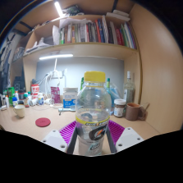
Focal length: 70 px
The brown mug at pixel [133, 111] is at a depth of 37.0 cm.
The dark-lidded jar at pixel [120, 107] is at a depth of 41.7 cm.
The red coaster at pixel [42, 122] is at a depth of 28.4 cm.
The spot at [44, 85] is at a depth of 72.1 cm.
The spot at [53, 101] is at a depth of 60.3 cm.
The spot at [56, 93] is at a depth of 59.6 cm.
